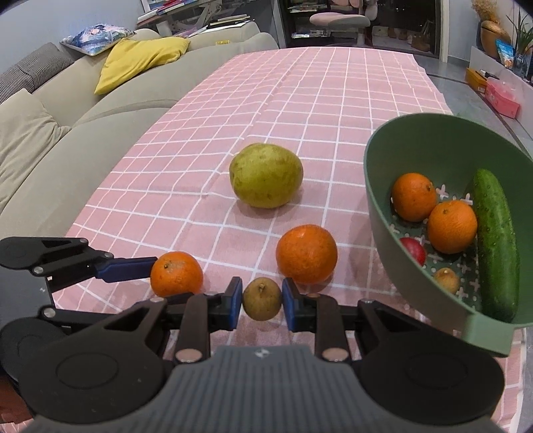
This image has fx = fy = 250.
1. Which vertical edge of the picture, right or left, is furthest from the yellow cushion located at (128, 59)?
right
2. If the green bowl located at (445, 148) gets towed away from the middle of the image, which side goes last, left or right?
left
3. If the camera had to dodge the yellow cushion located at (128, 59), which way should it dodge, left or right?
right
